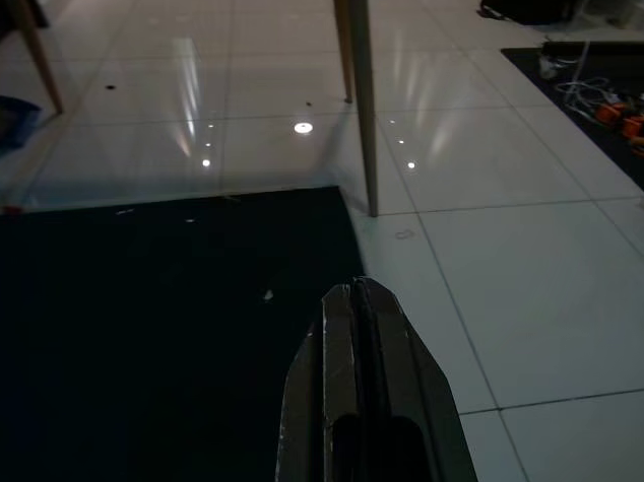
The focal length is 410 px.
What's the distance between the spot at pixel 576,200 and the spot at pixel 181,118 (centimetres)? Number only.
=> 124.5
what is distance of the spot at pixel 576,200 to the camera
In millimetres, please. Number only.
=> 1161
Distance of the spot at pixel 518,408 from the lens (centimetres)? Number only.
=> 79.1
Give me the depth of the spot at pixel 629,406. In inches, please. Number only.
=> 31.6
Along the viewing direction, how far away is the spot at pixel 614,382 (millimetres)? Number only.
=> 830
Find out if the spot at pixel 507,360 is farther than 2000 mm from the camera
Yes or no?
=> no
